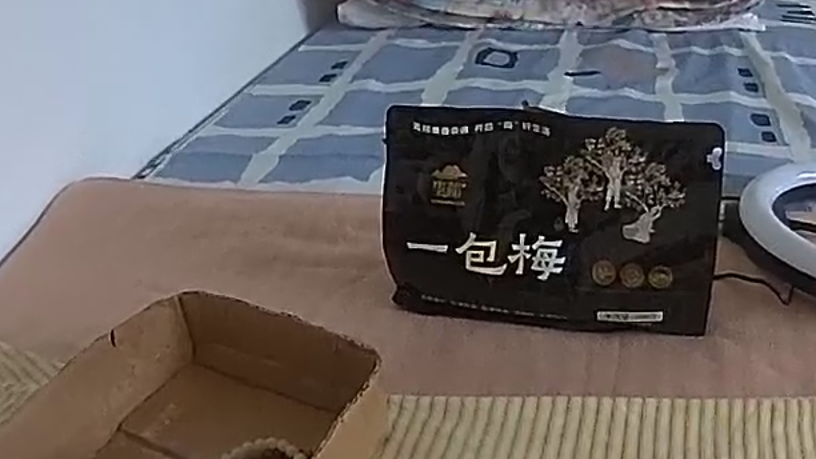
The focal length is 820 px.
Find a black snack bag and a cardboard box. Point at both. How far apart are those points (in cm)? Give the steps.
Black snack bag: pixel (516, 215), depth ≈ 55.6 cm
Cardboard box: pixel (191, 378), depth ≈ 55.0 cm
Gap across the image ≈ 24.9 cm
Depth gap = 55.6 - 55.0 = 0.6 cm
Total distance = √(gap across the image² + depth gap²) = √(24.9² + 0.6²) = 24.9 cm
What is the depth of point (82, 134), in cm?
85.5
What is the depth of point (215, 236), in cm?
74.1
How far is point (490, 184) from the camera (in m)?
0.558
